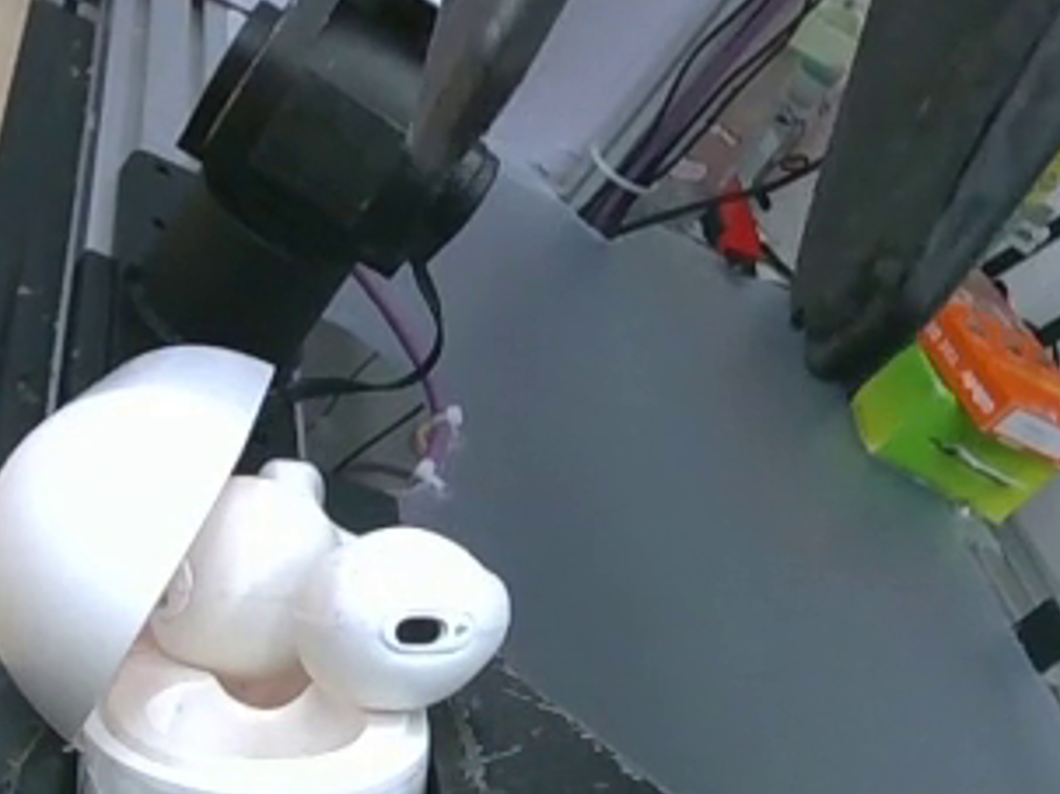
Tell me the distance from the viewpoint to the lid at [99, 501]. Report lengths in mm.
Approx. 90 millimetres

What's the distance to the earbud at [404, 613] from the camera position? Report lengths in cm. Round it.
Approx. 9 centimetres

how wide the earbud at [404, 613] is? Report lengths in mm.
Approx. 13 millimetres

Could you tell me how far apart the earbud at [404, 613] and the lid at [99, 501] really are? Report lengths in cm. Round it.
Approx. 2 centimetres

